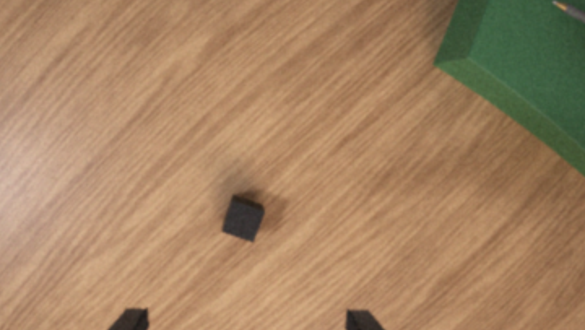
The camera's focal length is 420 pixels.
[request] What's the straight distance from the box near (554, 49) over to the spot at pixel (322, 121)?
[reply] Around 16.8 centimeters.
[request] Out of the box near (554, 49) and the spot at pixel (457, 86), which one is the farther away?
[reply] Farther: the spot at pixel (457, 86)
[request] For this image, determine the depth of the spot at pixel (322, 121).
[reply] The spot at pixel (322, 121) sits about 27.3 centimeters away.
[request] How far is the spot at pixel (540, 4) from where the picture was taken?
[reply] Looks like 23.6 centimeters.
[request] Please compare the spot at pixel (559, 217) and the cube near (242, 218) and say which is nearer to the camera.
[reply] Closer: the cube near (242, 218)
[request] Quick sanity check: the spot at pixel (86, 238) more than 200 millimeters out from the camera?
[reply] yes
